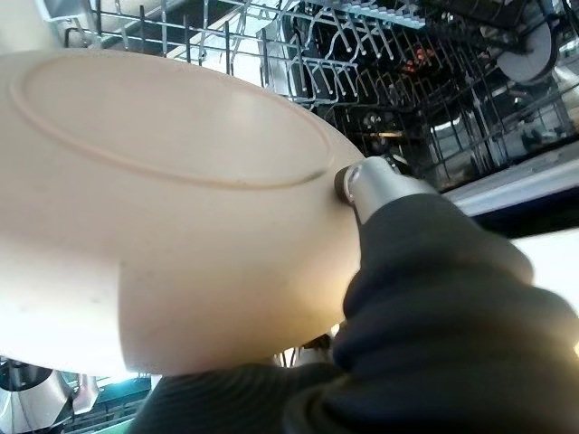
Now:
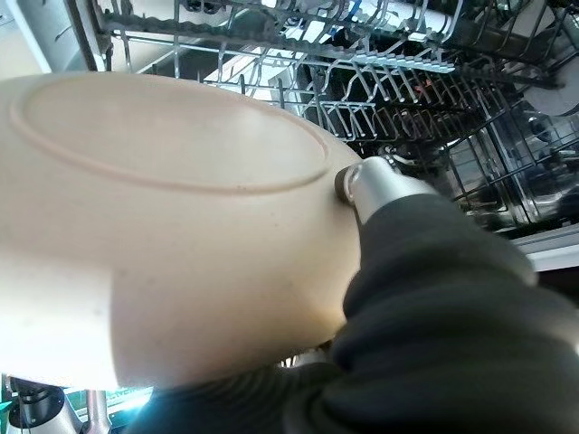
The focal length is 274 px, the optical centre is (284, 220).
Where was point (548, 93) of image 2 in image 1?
[519, 58]
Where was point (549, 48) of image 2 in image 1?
[520, 13]
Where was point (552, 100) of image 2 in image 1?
[522, 66]
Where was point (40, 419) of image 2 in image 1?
[29, 383]
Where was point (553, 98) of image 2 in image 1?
[523, 63]
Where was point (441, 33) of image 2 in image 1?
out of view
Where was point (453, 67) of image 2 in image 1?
[424, 22]
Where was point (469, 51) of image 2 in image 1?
[444, 12]
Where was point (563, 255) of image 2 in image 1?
[505, 192]
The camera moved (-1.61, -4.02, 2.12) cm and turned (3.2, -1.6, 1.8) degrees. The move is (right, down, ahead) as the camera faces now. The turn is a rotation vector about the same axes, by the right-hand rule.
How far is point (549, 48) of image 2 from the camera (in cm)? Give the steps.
Match in image 1: (520, 13)
Lens distortion: small
Corrected for the turn = (520, 13) rotated by (-3.2, 1.6, -1.8) degrees = (517, 24)
Parallax in x = 517 - 549 = -32 px
Pixels from centre = 517 - 284 = 233 px
Depth = (focal length * move right - pixels from centre * move ahead) / parallax = (274 * (-1.61) - 233 * 2.12) / (-32) = (-441.14 - 493.96) / (-32) = -935.1 / (-32) = 29.2 cm
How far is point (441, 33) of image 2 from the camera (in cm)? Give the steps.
Match in image 1: out of view, so can't triangulate
Depth ≈ 25.4 cm
